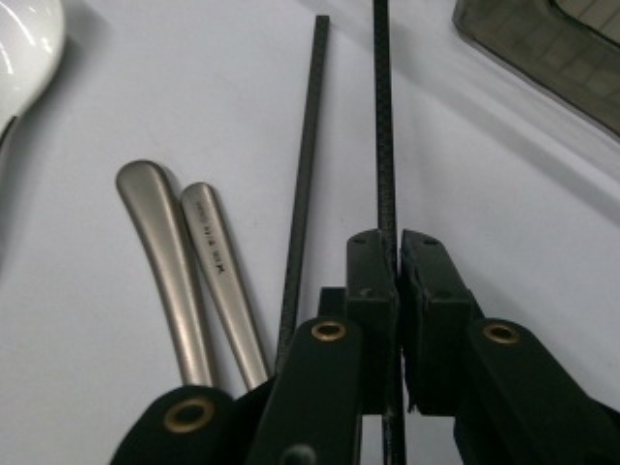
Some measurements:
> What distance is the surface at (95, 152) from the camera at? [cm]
17.1 centimetres.
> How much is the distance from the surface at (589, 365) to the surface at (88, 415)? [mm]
roughly 155 millimetres
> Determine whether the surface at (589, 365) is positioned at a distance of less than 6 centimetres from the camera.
No.
